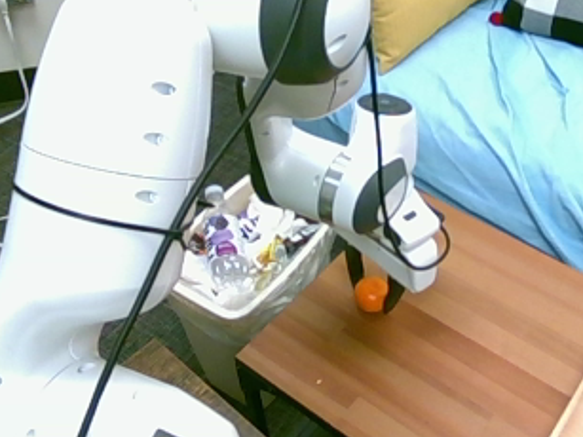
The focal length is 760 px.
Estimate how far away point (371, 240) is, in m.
1.056
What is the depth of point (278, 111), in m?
0.757
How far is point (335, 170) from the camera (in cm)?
87.7
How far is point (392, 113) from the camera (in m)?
0.901
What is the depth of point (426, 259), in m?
1.000
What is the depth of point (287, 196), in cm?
89.9
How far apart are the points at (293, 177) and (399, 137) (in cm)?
13.7
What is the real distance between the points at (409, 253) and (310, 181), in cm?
18.3
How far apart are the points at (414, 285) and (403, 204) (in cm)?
14.8
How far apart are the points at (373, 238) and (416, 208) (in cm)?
8.6
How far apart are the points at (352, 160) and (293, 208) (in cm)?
9.4
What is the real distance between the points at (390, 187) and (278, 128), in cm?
15.1
